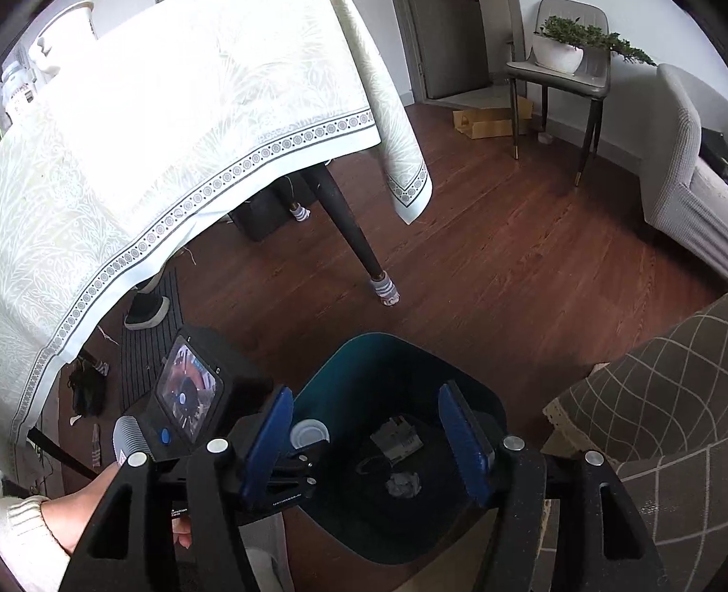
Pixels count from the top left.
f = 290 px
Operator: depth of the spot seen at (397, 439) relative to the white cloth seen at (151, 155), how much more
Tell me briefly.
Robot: 11.4in farther.
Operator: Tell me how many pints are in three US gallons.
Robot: There are 24 US pints in three US gallons.
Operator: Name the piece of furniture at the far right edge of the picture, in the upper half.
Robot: A light grey armchair
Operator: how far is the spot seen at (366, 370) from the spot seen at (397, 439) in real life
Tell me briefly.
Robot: Around 8.0in, point to point.
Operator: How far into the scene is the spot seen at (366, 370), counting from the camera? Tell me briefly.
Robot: Maybe 16.0in.
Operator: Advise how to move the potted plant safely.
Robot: Hold it by the pot with a steady grip and keep it upright so the soil doesn't spill and the stems aren't bent.
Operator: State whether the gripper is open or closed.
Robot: The gripper is open, with a clear gap between its two fingers.
